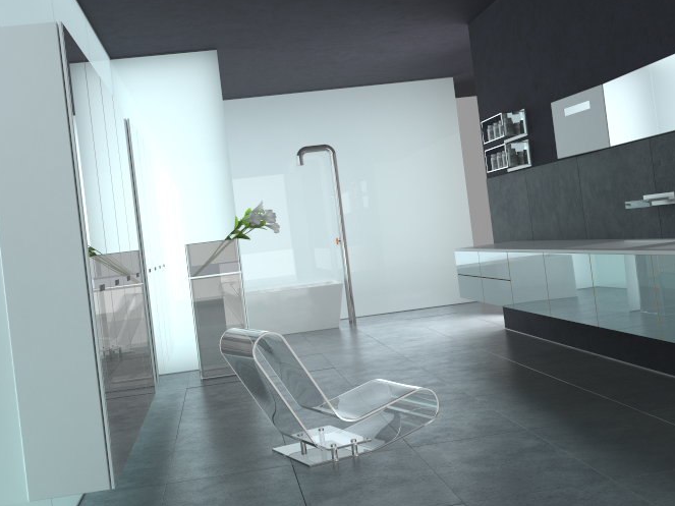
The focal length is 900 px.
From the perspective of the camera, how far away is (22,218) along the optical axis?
4.19m

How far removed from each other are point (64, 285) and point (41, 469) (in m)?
0.86

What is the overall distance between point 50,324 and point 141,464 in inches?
91.6

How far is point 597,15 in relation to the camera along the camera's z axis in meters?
7.57

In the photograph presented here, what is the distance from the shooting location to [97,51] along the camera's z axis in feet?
30.5

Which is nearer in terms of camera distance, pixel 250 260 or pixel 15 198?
pixel 15 198

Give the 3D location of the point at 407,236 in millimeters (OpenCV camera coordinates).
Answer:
(1159, -272, 14945)

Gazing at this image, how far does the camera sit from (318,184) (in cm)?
1474

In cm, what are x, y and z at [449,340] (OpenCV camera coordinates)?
(132, 103, 1072)

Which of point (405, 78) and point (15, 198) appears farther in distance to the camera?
point (405, 78)

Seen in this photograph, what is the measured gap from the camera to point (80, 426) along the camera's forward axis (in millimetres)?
4237

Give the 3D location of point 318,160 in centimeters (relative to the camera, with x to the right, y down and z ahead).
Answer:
(-32, -152, 1474)

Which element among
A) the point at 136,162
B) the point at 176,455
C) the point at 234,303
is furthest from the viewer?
the point at 234,303

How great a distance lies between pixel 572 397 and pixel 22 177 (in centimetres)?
437

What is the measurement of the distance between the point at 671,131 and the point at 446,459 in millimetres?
3002

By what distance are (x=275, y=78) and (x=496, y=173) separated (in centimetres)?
408

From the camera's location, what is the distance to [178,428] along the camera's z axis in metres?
7.39

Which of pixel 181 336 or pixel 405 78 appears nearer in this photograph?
pixel 181 336

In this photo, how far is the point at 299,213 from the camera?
14707mm

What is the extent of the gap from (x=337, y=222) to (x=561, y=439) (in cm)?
871

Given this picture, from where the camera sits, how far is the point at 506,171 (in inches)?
409

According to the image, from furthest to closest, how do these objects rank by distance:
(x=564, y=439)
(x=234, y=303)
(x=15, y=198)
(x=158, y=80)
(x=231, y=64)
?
(x=231, y=64) > (x=158, y=80) > (x=234, y=303) > (x=564, y=439) > (x=15, y=198)

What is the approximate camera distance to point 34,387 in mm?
4205
